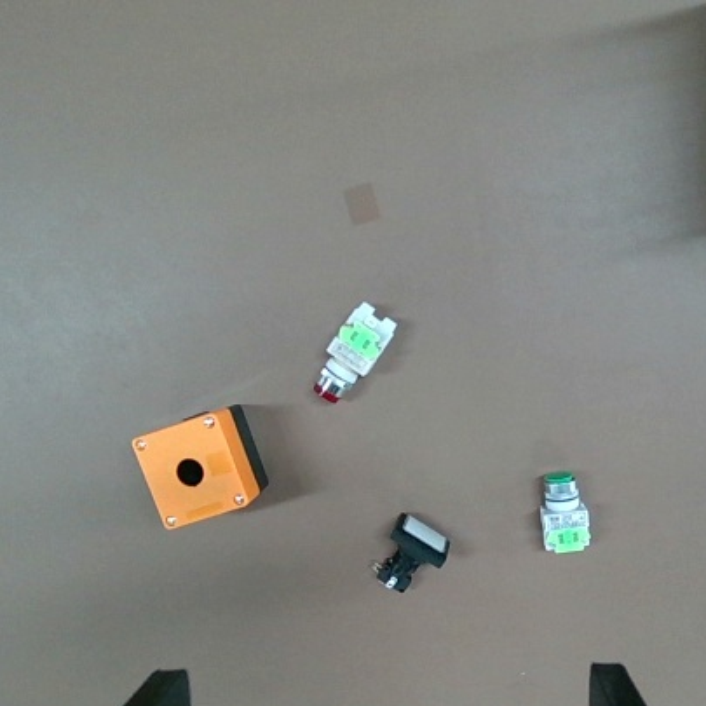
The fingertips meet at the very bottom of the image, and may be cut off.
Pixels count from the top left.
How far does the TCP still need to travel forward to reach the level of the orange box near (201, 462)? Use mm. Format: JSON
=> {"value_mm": 358}
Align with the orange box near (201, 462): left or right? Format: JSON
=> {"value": "left"}
